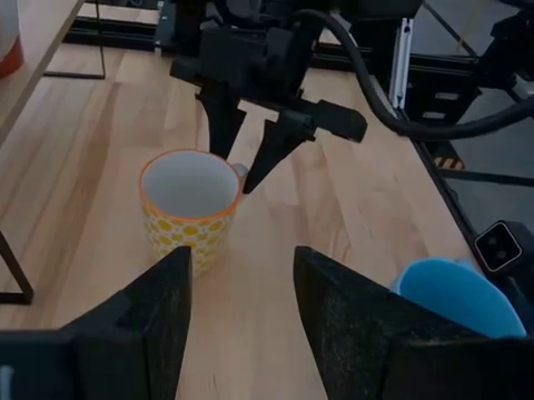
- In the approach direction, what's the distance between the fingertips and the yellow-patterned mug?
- 22.5 centimetres
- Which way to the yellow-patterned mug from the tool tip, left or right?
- left
